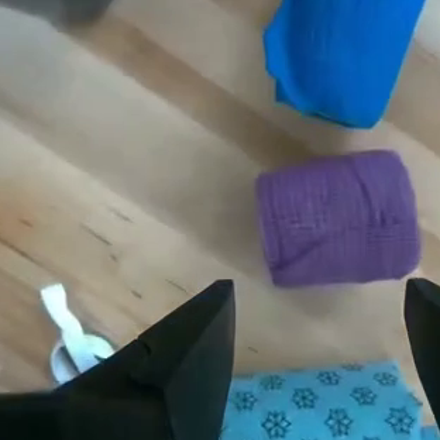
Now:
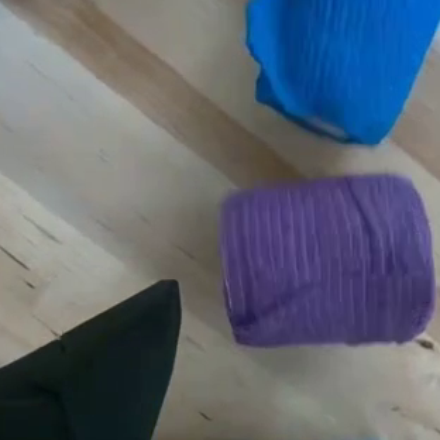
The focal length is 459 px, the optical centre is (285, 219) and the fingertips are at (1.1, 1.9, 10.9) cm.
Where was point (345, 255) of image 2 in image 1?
[350, 215]
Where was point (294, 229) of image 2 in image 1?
[311, 197]
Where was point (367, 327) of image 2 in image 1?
[370, 269]
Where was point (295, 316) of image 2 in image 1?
[316, 263]
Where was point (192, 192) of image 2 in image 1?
[230, 174]
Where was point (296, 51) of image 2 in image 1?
[304, 64]
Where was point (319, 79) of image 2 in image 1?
[322, 84]
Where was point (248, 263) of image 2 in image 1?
[279, 224]
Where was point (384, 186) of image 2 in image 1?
[377, 163]
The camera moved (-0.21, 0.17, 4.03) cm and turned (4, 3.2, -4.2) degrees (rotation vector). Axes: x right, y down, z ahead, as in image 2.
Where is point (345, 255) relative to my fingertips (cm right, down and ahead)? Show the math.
Match in image 1: (350, 215)
Lens distortion: small
Corrected for the turn = (350, 215) rotated by (-4, -3.2, 4.2) degrees = (323, 251)
Parallax in x = 323 - 345 = -22 px
Pixels from centre = 323 - 285 = 38 px
Depth = (focal length × move right - pixels from centre × move ahead) / parallax = (459 × (-0.21) - 38 × 4.03) / (-22) = (-96.39 - 153.14) / (-22) = -249.53 / (-22) = 11.3 cm
Right of the camera = (x - centre x) × depth / focal length = (345 - 285) × 11.3 / 459 = 1.5 cm
Down from the camera = (y - centre y) × depth / focal length = (255 - 219) × 11.3 / 459 = 0.9 cm
Offset = (right, down, depth) - fingertips = (1.5, 0.9, 11.3) - (1.1, 1.9, 10.9) = (0.4, -1.0, 0.4) cm
Between the fingers? maybe
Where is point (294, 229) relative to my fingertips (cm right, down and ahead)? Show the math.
Match in image 1: (311, 197)
Lens distortion: small
Corrected for the turn = (311, 197) rotated by (-4, -3.2, 4.2) degrees = (286, 230)
Parallax in x = 286 - 294 = -8 px, too small to triangulate
Depth by eye ≈ 11.3 cm
Right of the camera = (x - centre x) × depth / focal length = (294 - 285) × 11.3 / 459 = 0.2 cm
Down from the camera = (y - centre y) × depth / focal length = (229 - 219) × 11.3 / 459 = 0.2 cm
Offset = (right, down, depth) - fingertips = (0.2, 0.2, 11.3) - (1.1, 1.9, 10.9) = (-0.9, -1.7, 0.4) cm
Between the fingers? maybe
